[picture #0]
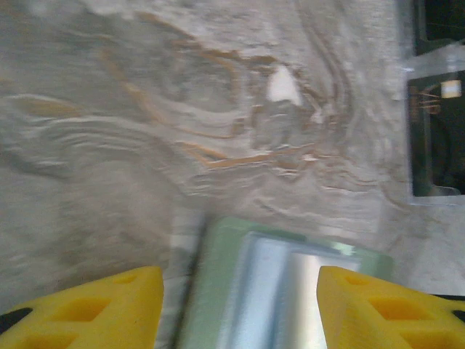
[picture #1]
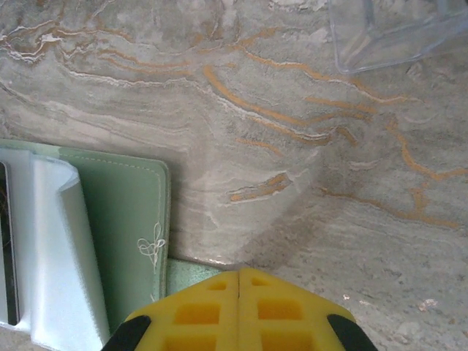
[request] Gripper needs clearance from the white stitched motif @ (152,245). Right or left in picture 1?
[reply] right
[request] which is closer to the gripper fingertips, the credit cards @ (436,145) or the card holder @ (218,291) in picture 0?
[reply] card holder
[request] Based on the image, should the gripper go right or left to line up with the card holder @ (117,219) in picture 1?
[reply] left
